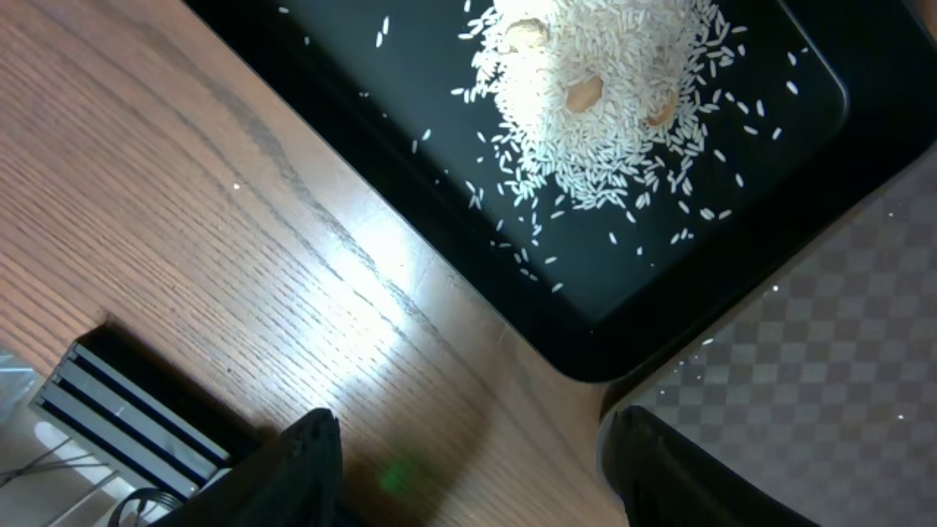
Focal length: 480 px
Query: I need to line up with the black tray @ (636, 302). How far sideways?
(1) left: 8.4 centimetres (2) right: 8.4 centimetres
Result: (2) right: 8.4 centimetres
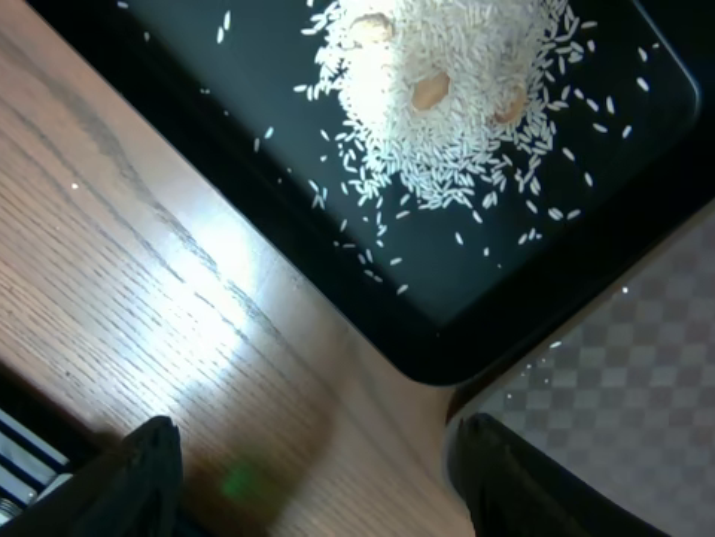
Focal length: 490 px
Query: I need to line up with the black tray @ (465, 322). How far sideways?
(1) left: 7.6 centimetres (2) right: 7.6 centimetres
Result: (2) right: 7.6 centimetres
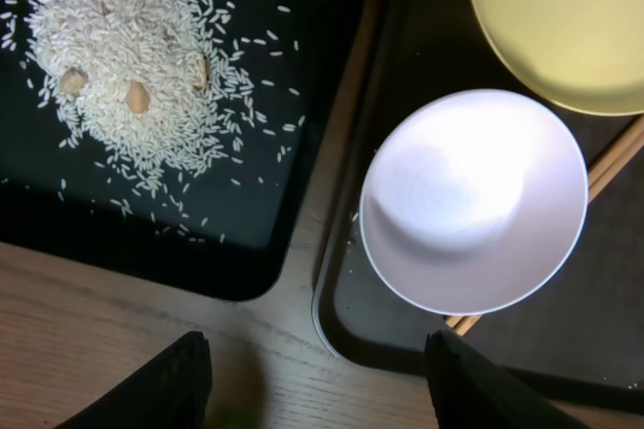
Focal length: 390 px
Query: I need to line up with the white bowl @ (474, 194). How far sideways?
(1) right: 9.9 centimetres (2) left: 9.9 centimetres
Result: (1) right: 9.9 centimetres
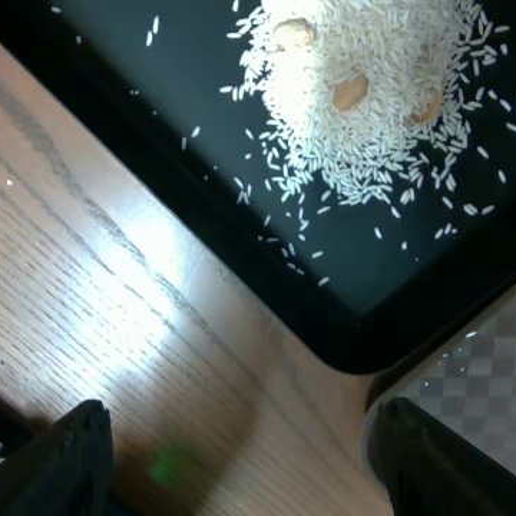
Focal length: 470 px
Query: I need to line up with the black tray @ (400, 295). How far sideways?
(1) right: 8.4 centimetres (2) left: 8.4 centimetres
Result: (1) right: 8.4 centimetres
